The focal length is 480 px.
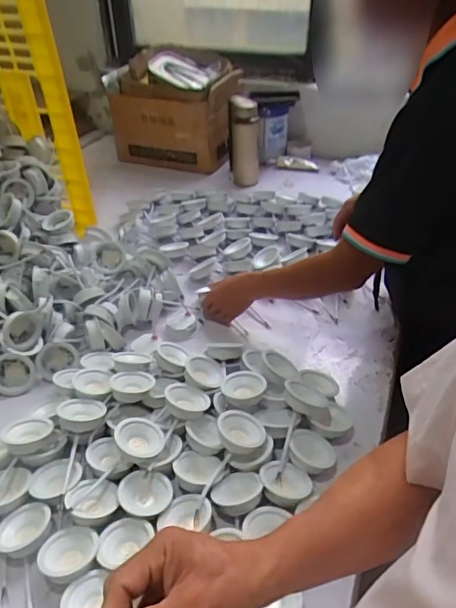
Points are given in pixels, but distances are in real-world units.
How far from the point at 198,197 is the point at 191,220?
0.129m

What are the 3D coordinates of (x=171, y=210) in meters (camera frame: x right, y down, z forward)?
(-0.156, -0.255, 1.325)

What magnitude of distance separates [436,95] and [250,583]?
0.589 m

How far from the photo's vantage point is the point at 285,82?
1.478 meters

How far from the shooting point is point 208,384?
2.584 ft

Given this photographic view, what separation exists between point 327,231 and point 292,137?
0.518 meters

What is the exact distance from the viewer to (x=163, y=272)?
3.460 ft

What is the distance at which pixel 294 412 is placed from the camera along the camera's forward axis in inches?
29.13

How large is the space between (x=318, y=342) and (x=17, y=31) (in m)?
0.953

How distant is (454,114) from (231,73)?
1.051 metres

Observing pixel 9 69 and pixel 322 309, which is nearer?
pixel 322 309

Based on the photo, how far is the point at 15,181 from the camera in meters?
1.090

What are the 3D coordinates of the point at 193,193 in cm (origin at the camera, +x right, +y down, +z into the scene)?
(-10.0, -31.9, 139.9)

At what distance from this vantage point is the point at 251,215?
51.35 inches

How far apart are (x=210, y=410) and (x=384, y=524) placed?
1.407 feet

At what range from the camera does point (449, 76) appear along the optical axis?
601 mm

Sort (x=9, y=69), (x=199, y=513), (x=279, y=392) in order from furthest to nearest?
1. (x=9, y=69)
2. (x=279, y=392)
3. (x=199, y=513)

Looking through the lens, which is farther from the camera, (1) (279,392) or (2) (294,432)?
(1) (279,392)

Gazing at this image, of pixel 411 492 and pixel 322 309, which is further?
pixel 322 309

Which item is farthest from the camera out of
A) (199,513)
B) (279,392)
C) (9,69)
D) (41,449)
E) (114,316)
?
(9,69)

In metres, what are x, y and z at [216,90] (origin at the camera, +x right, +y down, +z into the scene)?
(-0.035, -0.633, 1.430)

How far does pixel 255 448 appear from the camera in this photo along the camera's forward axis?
26.88 inches

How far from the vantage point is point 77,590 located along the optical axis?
0.560m
